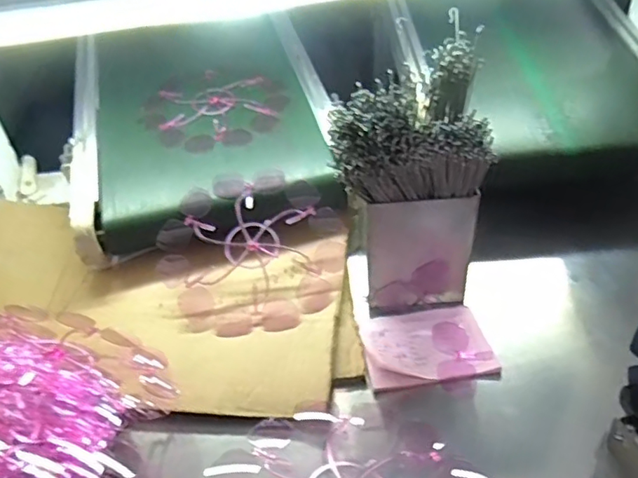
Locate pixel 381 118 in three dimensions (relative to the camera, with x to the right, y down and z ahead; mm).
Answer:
(71, -137, 631)

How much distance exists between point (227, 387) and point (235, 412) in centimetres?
3.7

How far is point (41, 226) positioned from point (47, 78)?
0.300 meters

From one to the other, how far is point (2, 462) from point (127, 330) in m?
0.283

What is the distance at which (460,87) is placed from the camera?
0.690 metres

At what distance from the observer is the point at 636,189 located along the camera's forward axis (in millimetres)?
1021

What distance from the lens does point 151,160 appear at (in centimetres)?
99.5

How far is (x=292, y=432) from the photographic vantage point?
699 mm

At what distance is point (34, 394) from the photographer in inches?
24.22

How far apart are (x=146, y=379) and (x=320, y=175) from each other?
0.422 meters

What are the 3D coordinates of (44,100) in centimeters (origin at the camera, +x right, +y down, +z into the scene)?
(-53.9, -27.2, 109.7)

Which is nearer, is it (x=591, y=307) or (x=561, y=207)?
(x=591, y=307)

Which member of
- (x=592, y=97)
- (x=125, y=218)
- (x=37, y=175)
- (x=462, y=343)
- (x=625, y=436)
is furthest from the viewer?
(x=37, y=175)

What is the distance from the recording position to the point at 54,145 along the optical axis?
1147 mm

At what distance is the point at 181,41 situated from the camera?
1101 mm

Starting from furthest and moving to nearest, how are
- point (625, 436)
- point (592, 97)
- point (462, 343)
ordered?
point (592, 97) → point (462, 343) → point (625, 436)

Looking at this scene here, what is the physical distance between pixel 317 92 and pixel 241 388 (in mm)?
622

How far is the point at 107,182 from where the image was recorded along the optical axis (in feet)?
3.094

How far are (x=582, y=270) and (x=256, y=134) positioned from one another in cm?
60.2

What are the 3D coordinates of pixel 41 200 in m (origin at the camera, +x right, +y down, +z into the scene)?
(-0.543, -0.076, 1.093)

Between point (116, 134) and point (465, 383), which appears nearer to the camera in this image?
point (465, 383)

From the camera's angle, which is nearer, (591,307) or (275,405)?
(275,405)

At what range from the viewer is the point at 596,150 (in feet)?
3.126
